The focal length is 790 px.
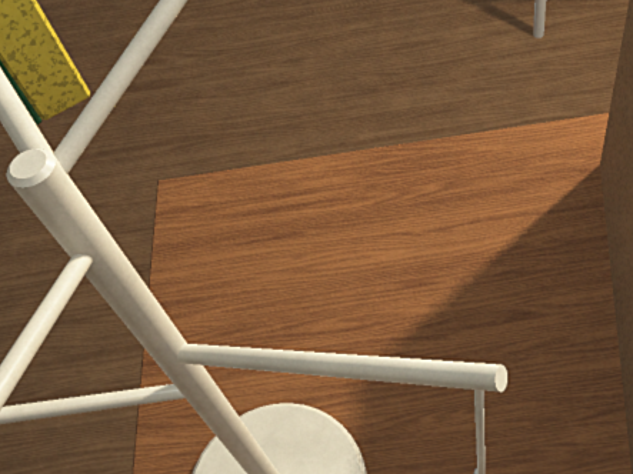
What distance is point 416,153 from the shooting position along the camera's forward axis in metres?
0.71

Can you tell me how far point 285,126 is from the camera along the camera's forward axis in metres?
1.99

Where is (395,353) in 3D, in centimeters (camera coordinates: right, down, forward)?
(6.1, 8.9, 60.4)

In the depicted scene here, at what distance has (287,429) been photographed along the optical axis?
0.57 metres

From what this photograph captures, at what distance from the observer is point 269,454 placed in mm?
564

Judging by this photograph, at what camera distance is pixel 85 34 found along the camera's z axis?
233.4 cm

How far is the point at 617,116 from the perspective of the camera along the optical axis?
1.870 ft

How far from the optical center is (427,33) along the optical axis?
2.09 m

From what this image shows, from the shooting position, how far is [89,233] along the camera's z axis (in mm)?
284

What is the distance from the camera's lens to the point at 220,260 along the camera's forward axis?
683 millimetres
